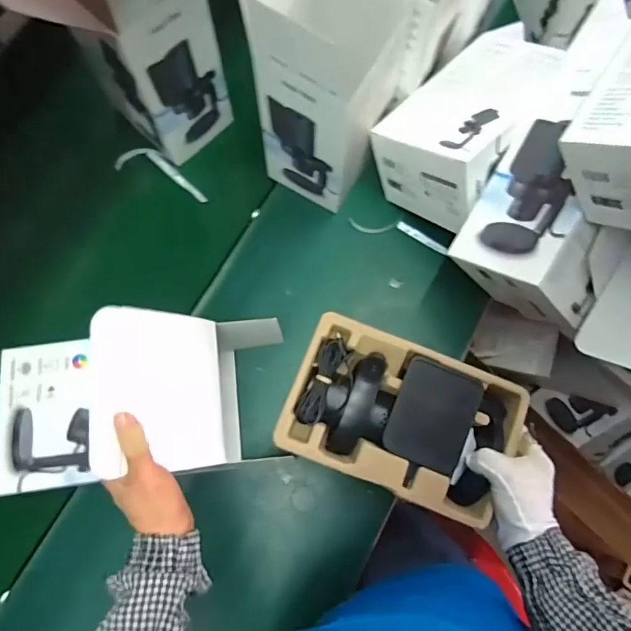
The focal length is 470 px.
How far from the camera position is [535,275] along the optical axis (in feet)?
1.548

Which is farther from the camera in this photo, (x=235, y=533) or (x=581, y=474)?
(x=581, y=474)

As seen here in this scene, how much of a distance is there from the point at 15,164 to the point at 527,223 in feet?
2.728

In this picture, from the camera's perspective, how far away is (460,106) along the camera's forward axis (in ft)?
1.862

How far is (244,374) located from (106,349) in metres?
0.228

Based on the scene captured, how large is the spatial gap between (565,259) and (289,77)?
336mm

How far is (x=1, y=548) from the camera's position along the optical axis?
655 millimetres

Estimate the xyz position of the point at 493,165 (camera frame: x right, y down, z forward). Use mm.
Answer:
(206, -174, 543)

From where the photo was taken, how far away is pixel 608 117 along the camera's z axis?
380 mm

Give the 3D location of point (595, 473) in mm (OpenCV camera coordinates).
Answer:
(449, 254, 752)

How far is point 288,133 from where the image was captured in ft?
1.853

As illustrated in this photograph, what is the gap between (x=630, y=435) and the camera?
2.764ft

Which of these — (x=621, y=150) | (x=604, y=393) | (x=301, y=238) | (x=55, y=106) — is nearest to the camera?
(x=621, y=150)

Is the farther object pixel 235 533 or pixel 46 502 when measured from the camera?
pixel 46 502

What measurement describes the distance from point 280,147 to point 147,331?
1.012 ft

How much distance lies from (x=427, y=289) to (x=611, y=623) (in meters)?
0.406

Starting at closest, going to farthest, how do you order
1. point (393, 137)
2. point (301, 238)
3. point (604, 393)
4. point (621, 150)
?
point (621, 150), point (393, 137), point (301, 238), point (604, 393)

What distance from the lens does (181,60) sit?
57.9cm

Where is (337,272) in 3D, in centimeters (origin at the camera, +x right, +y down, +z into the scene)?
(3.2, -6.0, 66.4)

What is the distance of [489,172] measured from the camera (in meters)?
0.544

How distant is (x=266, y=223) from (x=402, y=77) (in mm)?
256

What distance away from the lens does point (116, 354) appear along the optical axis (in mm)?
415

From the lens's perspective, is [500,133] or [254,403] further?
[254,403]
